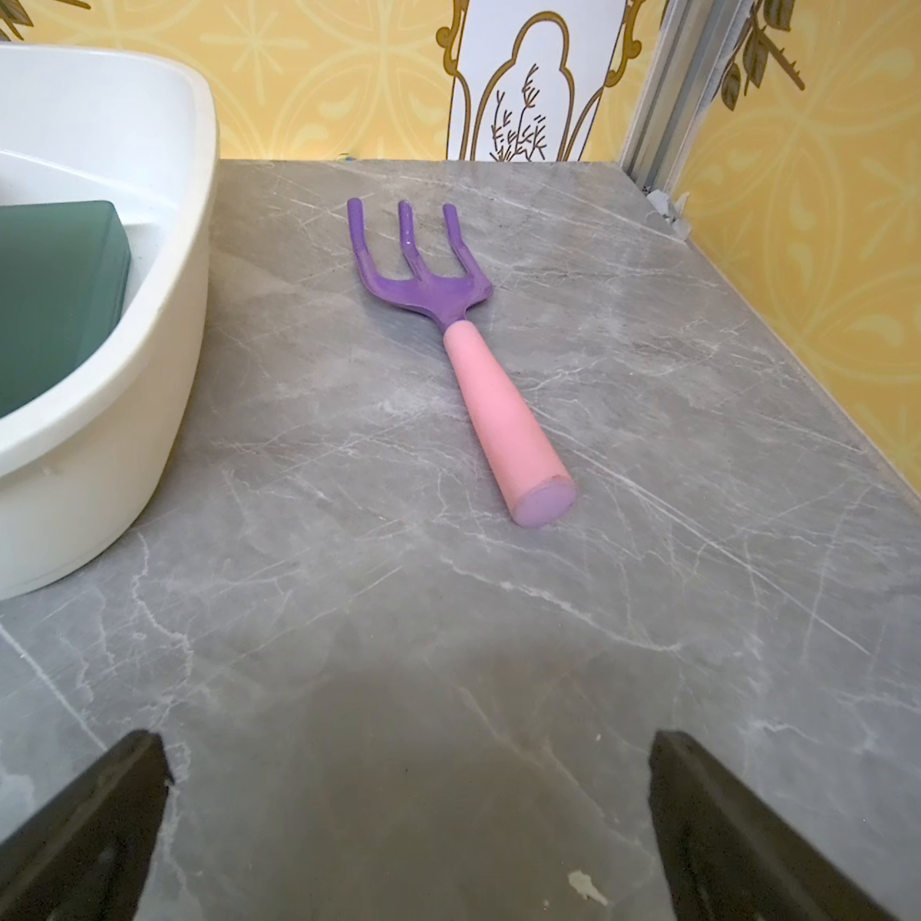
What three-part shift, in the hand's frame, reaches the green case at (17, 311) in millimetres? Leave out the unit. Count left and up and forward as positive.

(160, 44, 156)

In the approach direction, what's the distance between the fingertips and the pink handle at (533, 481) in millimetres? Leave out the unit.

106

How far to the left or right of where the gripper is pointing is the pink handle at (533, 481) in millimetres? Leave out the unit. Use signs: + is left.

-50

